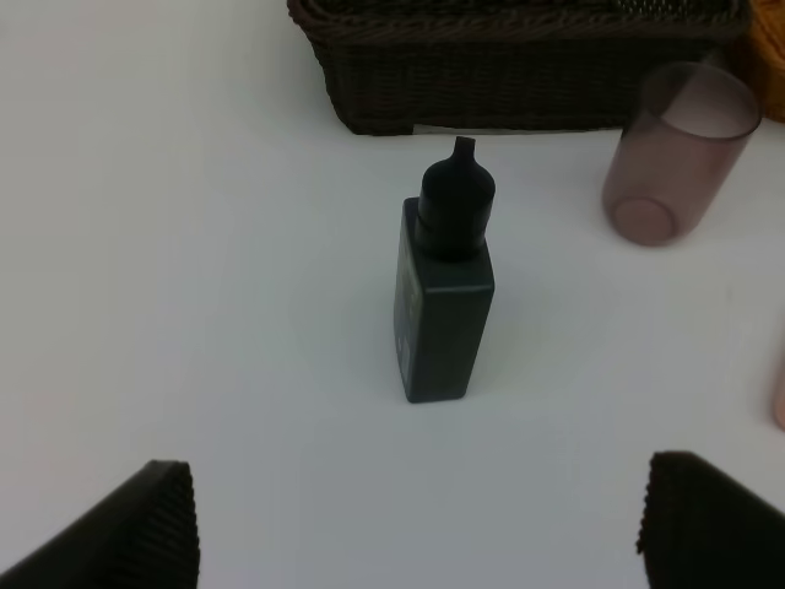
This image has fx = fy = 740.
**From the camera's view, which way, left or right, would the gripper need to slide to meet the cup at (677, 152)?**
right

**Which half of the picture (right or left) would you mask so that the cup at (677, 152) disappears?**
right

